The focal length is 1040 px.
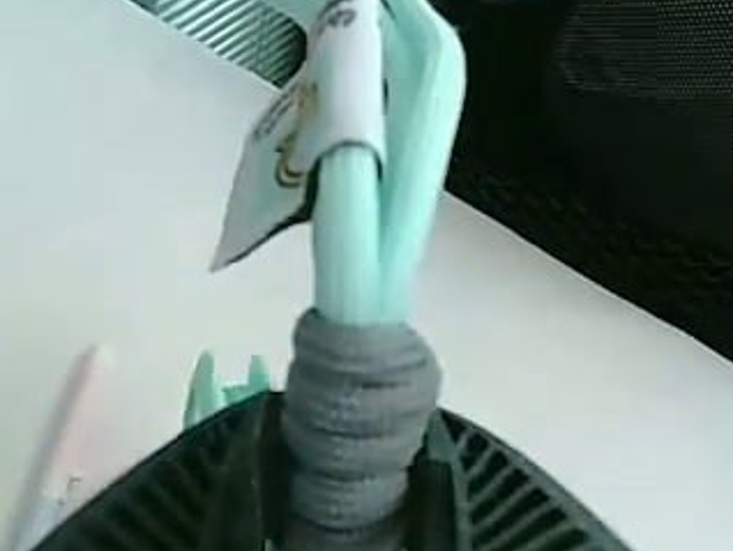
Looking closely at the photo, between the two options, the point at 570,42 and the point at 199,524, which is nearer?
the point at 199,524

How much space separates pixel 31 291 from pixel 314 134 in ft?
1.342

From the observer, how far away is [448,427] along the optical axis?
136mm

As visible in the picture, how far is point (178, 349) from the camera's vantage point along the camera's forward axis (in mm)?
501

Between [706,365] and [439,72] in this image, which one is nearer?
[439,72]

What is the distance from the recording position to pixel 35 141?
0.568 metres

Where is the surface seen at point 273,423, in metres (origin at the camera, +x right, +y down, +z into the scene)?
(-0.012, 0.019, 0.134)

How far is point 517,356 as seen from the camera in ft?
1.736

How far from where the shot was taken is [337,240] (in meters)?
0.125

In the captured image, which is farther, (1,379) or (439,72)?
(1,379)

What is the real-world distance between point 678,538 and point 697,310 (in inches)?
11.70

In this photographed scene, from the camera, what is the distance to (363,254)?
125mm

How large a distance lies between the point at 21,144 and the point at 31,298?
0.348 ft

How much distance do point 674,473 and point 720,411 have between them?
51mm

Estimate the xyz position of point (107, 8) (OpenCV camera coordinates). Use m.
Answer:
(-0.163, -0.168, 0.655)

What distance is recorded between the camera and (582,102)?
0.723m

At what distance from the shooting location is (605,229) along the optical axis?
0.755 meters
